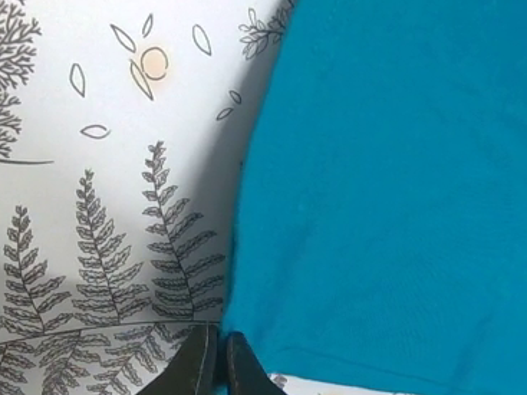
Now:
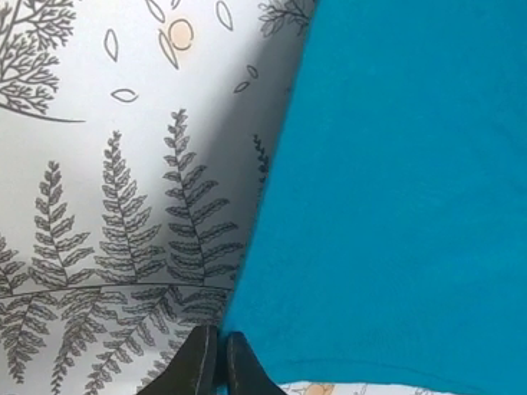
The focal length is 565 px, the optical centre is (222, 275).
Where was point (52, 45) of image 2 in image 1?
[11, 84]
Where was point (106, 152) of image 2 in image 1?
[79, 192]
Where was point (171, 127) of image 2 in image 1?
[149, 161]
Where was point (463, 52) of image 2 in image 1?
[465, 61]
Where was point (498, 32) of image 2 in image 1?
[503, 37]
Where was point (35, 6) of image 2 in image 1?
out of view
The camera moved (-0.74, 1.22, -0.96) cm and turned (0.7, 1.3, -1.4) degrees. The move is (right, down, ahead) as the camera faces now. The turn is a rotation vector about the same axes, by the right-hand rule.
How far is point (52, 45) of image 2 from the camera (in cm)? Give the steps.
In image 1: (11, 84)
Lens distortion: small
Corrected for the turn = (11, 84) rotated by (-0.7, -1.3, 1.4) degrees = (2, 85)
Parallax in x = 2 - 52 = -50 px
Pixels from centre = 2 - 222 = -220 px
Depth = (focal length · move right - pixels from centre · move ahead) / parallax = (565 · (-0.74) - (-220) · (-0.96)) / (-50) = (-418.1 - 211.2) / (-50) = -629.3 / (-50) = 12.6 cm
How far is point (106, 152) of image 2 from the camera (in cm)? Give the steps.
In image 1: (79, 192)
Lens distortion: small
Corrected for the turn = (79, 192) rotated by (-0.7, -1.3, 1.4) degrees = (68, 195)
Parallax in y = 195 - 152 = 43 px
Pixels from centre = 195 - 275 = -80 px
Depth = (focal length · move down - pixels from centre · move ahead) / parallax = (565 · 1.22 - (-80) · (-0.96)) / 43 = (689.3 - 76.8) / 43 = 612.5 / 43 = 14.2 cm
